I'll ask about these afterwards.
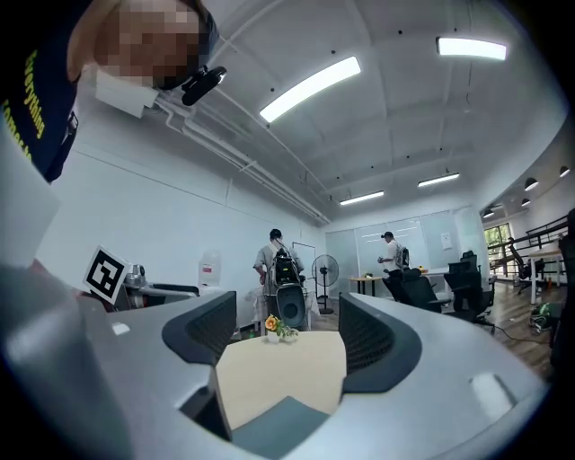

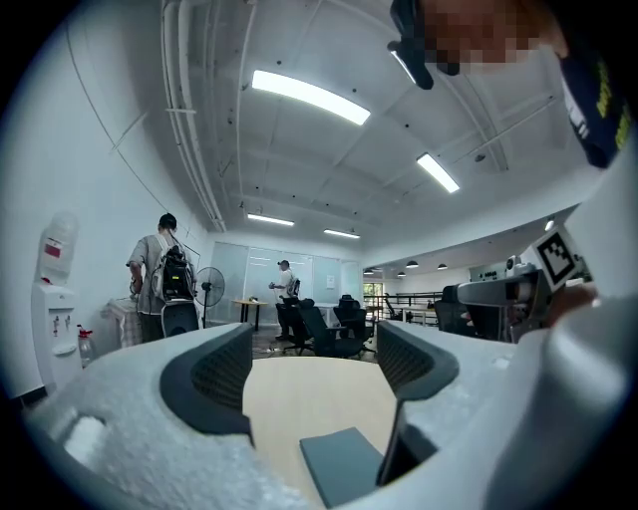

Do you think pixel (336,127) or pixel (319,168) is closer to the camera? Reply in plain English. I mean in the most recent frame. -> Should be pixel (336,127).
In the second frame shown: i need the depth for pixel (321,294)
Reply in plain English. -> About 4.9 m from the camera.
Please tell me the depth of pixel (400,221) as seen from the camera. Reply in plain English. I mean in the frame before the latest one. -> 3.5 m, roughly.
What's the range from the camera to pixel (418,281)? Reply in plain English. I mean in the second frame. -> Approximately 5.8 m.
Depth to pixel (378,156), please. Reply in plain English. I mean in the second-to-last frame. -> It's 2.9 m away.
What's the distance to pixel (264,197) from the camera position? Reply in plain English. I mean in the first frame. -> I'd estimate 3.0 m.
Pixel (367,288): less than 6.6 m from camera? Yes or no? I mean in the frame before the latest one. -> Yes
